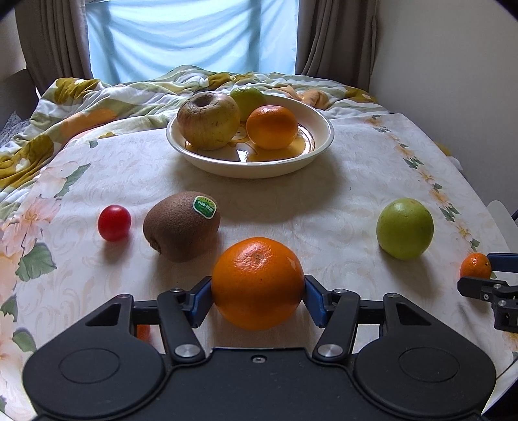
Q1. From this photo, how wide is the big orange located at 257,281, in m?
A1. 0.051 m.

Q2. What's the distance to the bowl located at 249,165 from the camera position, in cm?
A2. 20.1 cm.

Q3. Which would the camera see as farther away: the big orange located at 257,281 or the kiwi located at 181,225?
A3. The kiwi.

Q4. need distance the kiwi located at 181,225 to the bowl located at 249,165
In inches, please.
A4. 3.2 in.

